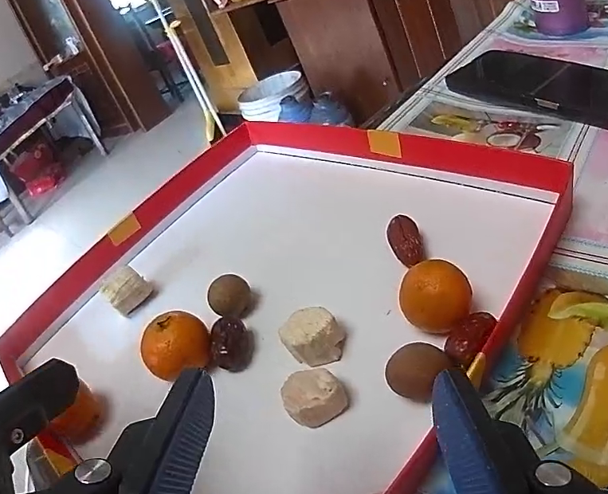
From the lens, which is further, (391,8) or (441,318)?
(391,8)

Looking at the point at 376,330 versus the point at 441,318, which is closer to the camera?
the point at 441,318

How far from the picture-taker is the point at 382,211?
0.29 metres

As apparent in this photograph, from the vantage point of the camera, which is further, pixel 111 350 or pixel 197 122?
pixel 197 122

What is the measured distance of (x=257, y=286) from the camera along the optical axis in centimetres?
27.1

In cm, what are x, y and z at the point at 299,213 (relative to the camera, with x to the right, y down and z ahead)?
(-0.3, -2.1, 31.1)

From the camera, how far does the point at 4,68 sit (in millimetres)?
4021

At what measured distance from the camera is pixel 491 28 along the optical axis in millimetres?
466

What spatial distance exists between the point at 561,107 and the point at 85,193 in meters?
3.22

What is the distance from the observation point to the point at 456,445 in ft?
0.31

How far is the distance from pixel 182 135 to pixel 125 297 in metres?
3.00

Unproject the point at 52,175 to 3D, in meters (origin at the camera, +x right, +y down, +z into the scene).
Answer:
(-2.031, -0.575, 3.556)

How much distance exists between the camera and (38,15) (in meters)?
3.89

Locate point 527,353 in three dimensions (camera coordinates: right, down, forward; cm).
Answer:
(9.4, 4.5, 18.8)

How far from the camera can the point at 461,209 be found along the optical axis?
26.4cm

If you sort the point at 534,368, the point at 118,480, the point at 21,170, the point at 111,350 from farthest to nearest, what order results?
the point at 21,170 > the point at 111,350 > the point at 534,368 > the point at 118,480

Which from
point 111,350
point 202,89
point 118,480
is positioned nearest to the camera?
point 118,480

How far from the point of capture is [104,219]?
2563 mm

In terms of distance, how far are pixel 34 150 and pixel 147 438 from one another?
4.21 meters

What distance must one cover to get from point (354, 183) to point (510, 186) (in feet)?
0.34

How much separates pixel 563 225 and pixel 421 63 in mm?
1421

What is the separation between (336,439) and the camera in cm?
18.5

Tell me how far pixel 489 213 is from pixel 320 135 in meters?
0.14
